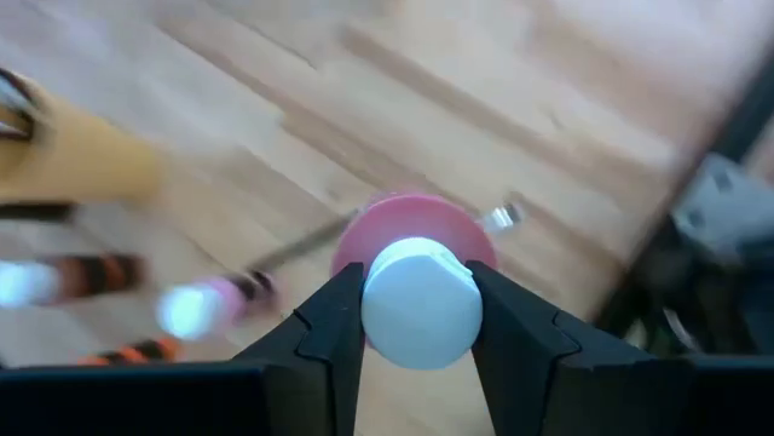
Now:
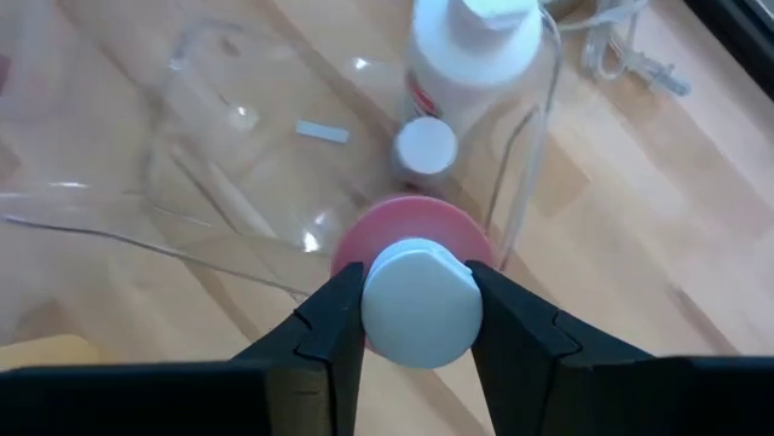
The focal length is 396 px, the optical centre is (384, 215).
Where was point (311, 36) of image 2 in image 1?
out of view
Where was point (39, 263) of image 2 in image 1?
[94, 93]
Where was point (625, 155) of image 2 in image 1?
out of view
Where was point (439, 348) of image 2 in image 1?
moved
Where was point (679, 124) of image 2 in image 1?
out of view
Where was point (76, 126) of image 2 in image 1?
out of view
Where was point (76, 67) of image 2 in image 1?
out of view
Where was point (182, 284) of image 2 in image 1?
[201, 71]
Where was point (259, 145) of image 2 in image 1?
out of view
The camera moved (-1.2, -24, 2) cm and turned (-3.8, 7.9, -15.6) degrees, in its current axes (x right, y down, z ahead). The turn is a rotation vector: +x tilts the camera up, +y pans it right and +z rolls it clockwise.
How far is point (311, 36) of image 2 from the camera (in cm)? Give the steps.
Same point in image 1: out of view, so can't triangulate
Depth ≈ 28.8 cm
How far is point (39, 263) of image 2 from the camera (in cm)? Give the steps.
Same point in image 1: (94, 93)
Lens distortion: small
Without the rotation = (94, 93) rotated by (3.8, -7.9, 15.6) degrees = (46, -46)
Shift in y = -46 − 263 = -309 px
Pixels from centre = -46 − 215 = -261 px
Depth = (focal length × move down − pixels from centre × move ahead) ÷ shift = (396 × (-24) − (-261) × 2) ÷ (-309) = (-9504 − (-522)) ÷ (-309) = -8982 ÷ (-309) = 29.1 cm
